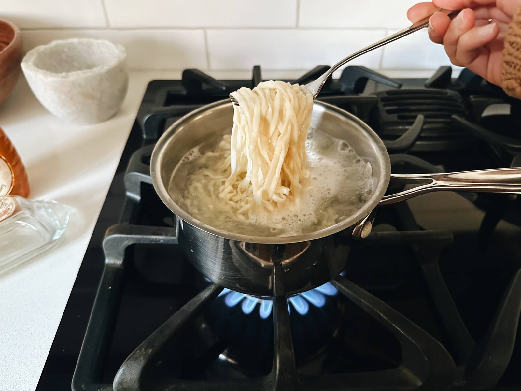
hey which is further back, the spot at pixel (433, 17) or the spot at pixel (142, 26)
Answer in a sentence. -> Comparing the spot at pixel (433, 17) with the spot at pixel (142, 26), the object at greater depth is the spot at pixel (142, 26).
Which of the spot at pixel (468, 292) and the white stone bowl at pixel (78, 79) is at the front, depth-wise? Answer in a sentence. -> Between the white stone bowl at pixel (78, 79) and the spot at pixel (468, 292), the nearer to the camera turns out to be the spot at pixel (468, 292).
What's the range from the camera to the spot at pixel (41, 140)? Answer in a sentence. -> The distance from the camera to the spot at pixel (41, 140) is 537 mm.
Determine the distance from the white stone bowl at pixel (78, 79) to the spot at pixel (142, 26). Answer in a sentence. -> A string stretched from the white stone bowl at pixel (78, 79) to the spot at pixel (142, 26) would measure 122 mm.
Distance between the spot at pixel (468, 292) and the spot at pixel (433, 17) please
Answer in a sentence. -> As the crow flies, the spot at pixel (468, 292) to the spot at pixel (433, 17) is 232 mm.
